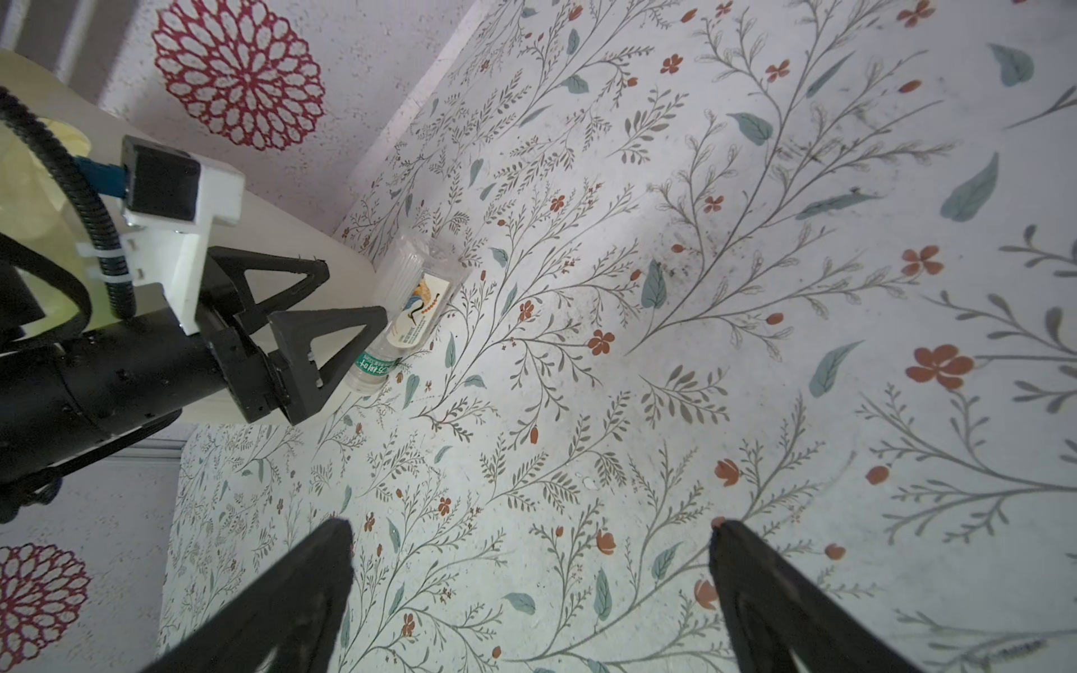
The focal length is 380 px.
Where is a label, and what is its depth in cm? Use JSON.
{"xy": [409, 328], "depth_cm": 34.5}
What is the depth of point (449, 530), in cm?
29.7
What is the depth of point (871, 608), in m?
0.155
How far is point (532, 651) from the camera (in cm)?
23.3
